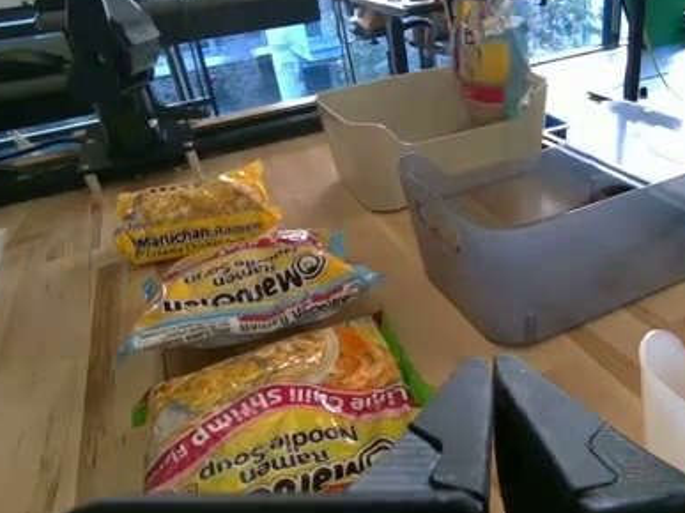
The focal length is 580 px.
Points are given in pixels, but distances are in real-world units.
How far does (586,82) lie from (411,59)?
3.602 feet

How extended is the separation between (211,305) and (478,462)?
298 mm

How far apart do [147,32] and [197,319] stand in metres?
0.435

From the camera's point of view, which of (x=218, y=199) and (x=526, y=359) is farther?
(x=218, y=199)

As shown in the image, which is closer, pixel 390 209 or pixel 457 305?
pixel 457 305

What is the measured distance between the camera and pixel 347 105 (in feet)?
1.912

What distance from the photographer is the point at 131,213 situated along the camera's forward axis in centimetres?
49.2

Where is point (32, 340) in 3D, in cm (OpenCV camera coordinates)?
(-20.8, 5.8, 42.7)

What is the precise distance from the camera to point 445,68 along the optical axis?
1.945ft

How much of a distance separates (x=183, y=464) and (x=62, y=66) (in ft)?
2.933

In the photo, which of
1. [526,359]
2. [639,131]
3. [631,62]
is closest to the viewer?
[526,359]

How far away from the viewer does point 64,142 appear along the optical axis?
79.2cm

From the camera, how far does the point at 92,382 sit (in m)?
0.371

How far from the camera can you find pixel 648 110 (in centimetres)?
40.2

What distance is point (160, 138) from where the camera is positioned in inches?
27.41

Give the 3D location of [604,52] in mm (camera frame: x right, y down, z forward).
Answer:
(1839, -1447, 3836)

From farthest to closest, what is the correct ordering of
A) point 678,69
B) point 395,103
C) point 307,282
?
point 678,69 > point 395,103 > point 307,282

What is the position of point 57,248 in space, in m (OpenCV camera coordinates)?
(-0.250, -0.006, 0.559)

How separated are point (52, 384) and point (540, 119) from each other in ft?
1.409

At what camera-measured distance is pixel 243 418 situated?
0.864ft

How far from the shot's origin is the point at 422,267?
0.417 meters

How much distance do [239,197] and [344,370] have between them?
24.5 cm

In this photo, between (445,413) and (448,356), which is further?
(448,356)
